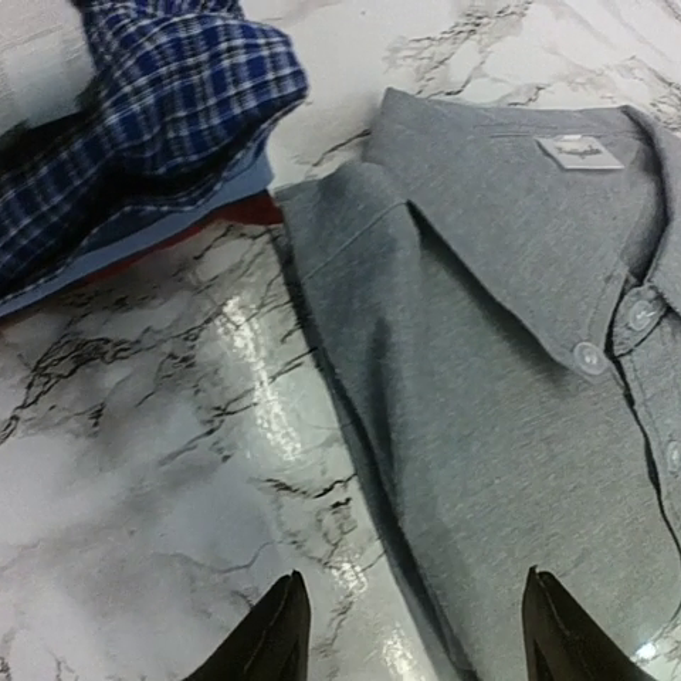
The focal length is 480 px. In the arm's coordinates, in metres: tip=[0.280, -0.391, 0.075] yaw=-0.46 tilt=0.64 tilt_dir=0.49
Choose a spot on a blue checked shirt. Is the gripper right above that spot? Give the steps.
Blue checked shirt: pixel (196, 81)
Spot straight below the gripper: (339, 523)
Gap right in the image: about -0.047 m
Gap up in the image: about 0.101 m
Image right, in the arm's axes = (cos(yaw), sin(yaw)) = (cos(-0.46), sin(-0.46)) = (0.896, -0.444)
Image up, in the arm's axes = (-sin(yaw), cos(yaw)) = (0.444, 0.896)
Move = gap right * image right + gap up * image up = -0.047 * (0.896, -0.444) + 0.101 * (0.444, 0.896) = (0.003, 0.111) m
Target = tip + move = (0.280, -0.391) + (0.003, 0.111) = (0.283, -0.280) m
Length of the move = sqrt(0.003^2 + 0.111^2) = 0.111 m
Lined up (within 0.02 m)? 0.111 >= 0.02, so no
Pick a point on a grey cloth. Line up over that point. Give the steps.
Grey cloth: pixel (562, 410)
Spot straight below the gripper: (339, 523)
Gap right in the image: about 0.065 m
Gap up in the image: about 0.037 m
Image right, in the arm's axes = (cos(yaw), sin(yaw)) = (cos(-0.46), sin(-0.46)) = (0.896, -0.444)
Image up, in the arm's axes = (-sin(yaw), cos(yaw)) = (0.444, 0.896)
Move = gap right * image right + gap up * image up = 0.065 * (0.896, -0.444) + 0.037 * (0.444, 0.896) = (0.075, 0.004) m
Target = tip + move = (0.280, -0.391) + (0.075, 0.004) = (0.355, -0.387) m
Length of the move = sqrt(0.075^2 + 0.004^2) = 0.075 m
Lined up before the move (within 0.02 m)? 0.075 >= 0.02, so no
